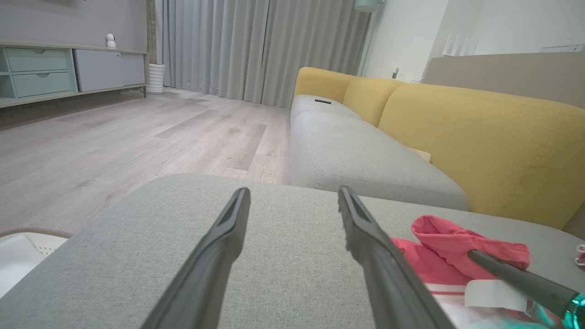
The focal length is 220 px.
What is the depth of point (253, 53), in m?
3.414
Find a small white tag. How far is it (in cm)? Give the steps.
Location: (488, 293)
Edge pixels: (495, 307), (497, 280)
Apparent size = sqrt((497 - 495)^2 + (307 - 280)^2) = 27 px
Actual size: about 2.5 cm
Distance from the camera = focal length * actual size / apparent size = 220 * 2.5 / 27 = 20.4 cm
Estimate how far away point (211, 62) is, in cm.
346.4
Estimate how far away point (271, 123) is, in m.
2.571
